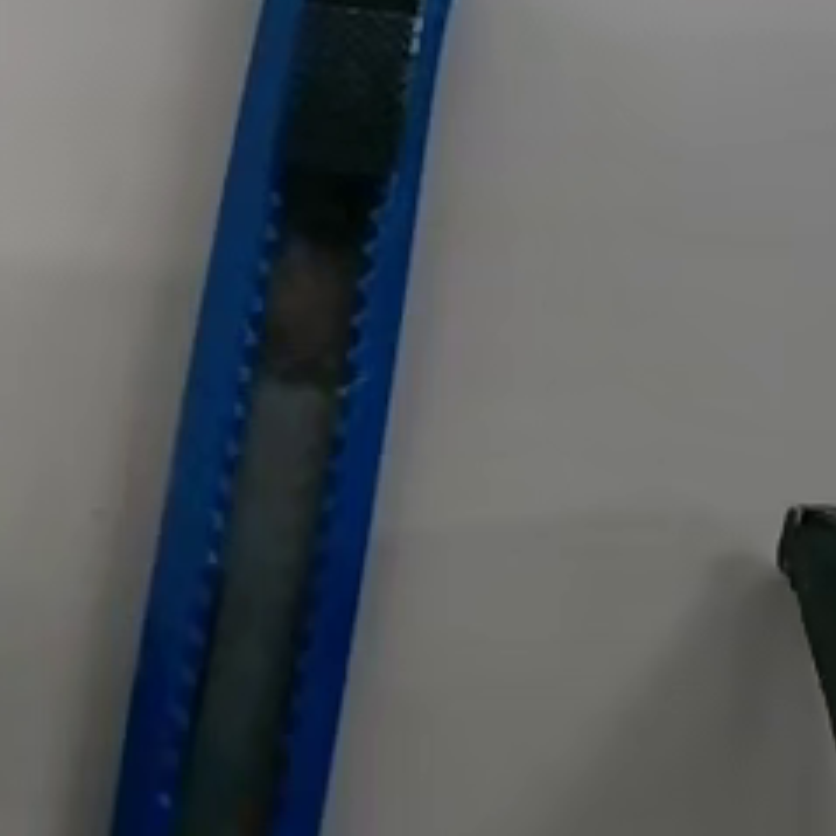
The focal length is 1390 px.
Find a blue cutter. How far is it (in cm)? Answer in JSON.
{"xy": [281, 421], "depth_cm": 9.8}
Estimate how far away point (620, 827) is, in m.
0.099
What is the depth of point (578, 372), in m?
0.105
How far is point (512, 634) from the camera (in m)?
0.101
